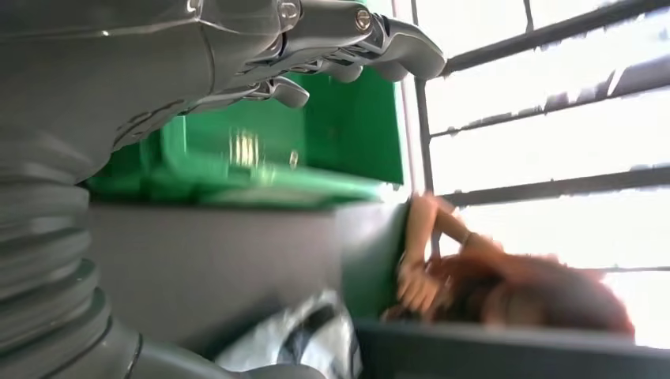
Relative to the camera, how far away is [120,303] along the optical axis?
0.211 metres
